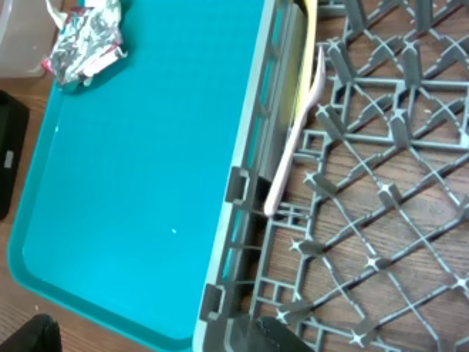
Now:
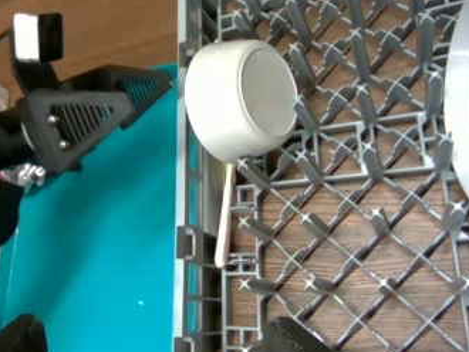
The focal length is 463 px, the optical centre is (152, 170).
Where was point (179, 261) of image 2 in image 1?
[227, 205]
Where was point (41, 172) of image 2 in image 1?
[90, 72]
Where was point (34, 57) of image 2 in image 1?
moved
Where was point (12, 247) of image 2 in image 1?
[49, 144]
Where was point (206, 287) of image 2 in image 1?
[249, 234]
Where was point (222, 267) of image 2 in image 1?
[270, 216]
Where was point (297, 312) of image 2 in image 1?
[343, 281]
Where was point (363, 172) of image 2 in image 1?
[462, 144]
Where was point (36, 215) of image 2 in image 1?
[79, 115]
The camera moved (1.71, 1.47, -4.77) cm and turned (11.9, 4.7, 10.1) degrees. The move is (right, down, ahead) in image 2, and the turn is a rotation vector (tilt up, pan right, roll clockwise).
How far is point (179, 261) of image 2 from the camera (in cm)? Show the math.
Same point in image 1: (227, 205)
Lens distortion: small
Without the rotation = (227, 205) rotated by (-11.9, -4.7, -10.1) degrees = (204, 292)
Disparity in y = 292 - 261 = 31 px
Pixels from centre = 292 - 170 = 122 px
Depth = (focal length * move down - pixels from centre * move ahead) / disparity = (463 * 1.47 - 122 * (-4.77)) / 31 = (680.61 - (-581.94)) / 31 = 1262.55 / 31 = 40.7 cm
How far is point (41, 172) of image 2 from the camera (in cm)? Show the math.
Same point in image 1: (90, 72)
Lens distortion: small
Without the rotation = (90, 72) rotated by (-11.9, -4.7, -10.1) degrees = (45, 184)
Disparity in y = 184 - 172 = 12 px
Pixels from centre = 184 - 170 = 14 px
Depth = (focal length * move down - pixels from centre * move ahead) / disparity = (463 * 1.47 - 14 * (-4.77)) / 12 = (680.61 - (-66.78)) / 12 = 747.39 / 12 = 62.3 cm
